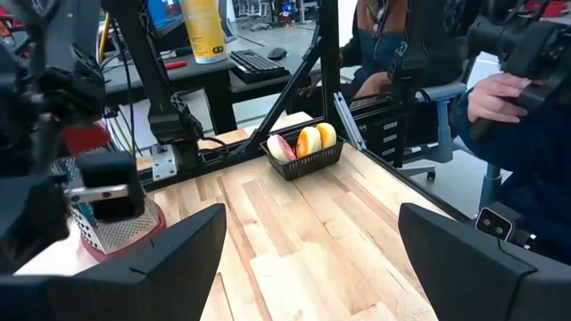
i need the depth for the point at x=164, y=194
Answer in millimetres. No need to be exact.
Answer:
586
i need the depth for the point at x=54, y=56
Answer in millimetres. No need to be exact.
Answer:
274
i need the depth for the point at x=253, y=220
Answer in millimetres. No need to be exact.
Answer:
499
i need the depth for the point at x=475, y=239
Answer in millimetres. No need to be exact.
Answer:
75
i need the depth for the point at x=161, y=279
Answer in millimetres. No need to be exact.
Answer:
62
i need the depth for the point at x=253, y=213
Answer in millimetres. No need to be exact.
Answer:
514
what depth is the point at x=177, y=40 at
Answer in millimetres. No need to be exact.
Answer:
1011
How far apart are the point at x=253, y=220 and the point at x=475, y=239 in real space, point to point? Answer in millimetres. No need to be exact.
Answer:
444
